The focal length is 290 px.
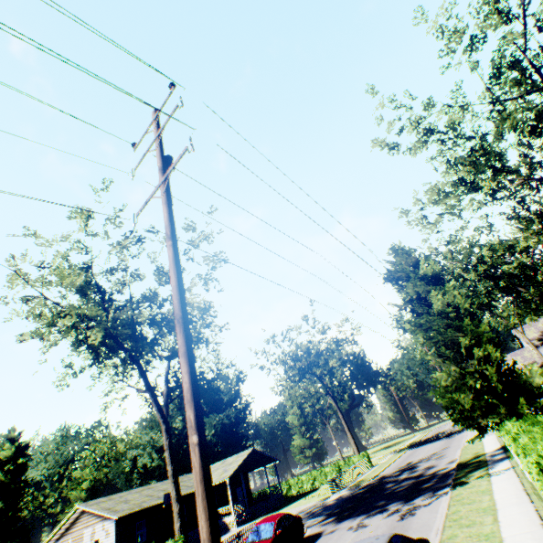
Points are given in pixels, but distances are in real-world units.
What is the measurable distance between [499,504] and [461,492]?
3.68 metres

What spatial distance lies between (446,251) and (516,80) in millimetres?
30527

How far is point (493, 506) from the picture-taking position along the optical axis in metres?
10.8

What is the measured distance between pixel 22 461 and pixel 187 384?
2795 inches

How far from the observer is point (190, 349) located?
417 cm

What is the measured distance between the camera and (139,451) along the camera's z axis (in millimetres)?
49260

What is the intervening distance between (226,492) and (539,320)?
62047 millimetres

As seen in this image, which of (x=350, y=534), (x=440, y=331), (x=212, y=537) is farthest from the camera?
(x=440, y=331)

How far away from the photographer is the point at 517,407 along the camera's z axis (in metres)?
17.3

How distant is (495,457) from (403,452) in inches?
1147

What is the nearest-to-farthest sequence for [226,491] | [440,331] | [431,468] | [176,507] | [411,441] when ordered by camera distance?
[176,507]
[440,331]
[431,468]
[226,491]
[411,441]

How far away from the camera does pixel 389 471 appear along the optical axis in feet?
99.4

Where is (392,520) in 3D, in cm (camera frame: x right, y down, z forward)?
(580, 1189, 1414)

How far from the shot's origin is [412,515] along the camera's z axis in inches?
544

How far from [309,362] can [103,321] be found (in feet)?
120

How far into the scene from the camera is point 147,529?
29387mm

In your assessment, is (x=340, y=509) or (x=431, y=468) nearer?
(x=340, y=509)

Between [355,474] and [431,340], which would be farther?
[355,474]

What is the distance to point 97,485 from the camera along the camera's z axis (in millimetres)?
80089

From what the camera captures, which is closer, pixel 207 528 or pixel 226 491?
pixel 207 528

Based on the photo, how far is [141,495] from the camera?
3238cm

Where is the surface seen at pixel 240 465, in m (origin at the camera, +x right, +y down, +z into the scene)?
(-3.68, 23.57, 36.29)

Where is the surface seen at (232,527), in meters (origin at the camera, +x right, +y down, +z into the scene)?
(-4.07, 27.08, 31.77)
